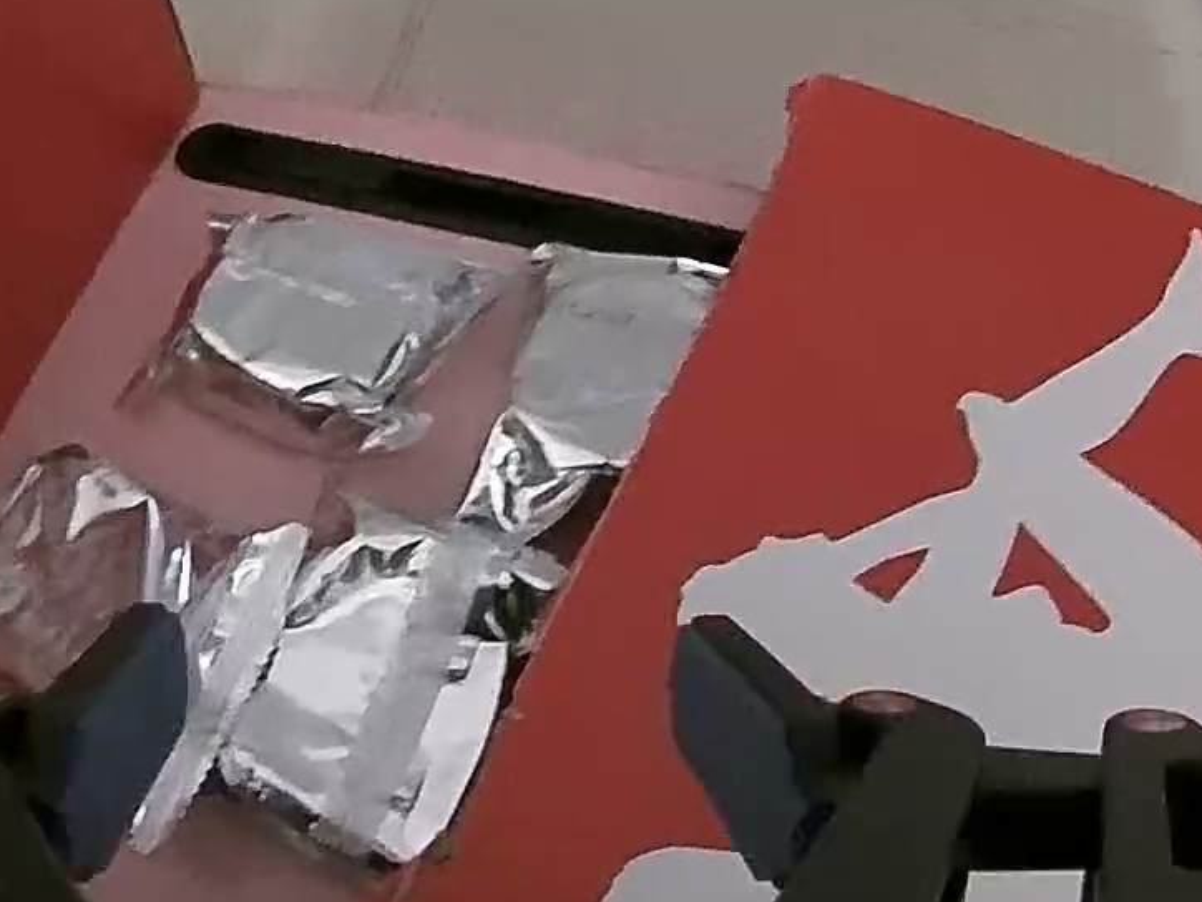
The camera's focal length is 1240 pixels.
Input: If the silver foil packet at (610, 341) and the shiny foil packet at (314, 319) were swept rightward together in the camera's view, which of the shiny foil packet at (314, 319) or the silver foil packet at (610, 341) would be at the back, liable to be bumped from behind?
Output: The shiny foil packet.
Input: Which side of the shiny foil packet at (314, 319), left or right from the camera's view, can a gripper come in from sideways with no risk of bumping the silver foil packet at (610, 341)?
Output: Left.
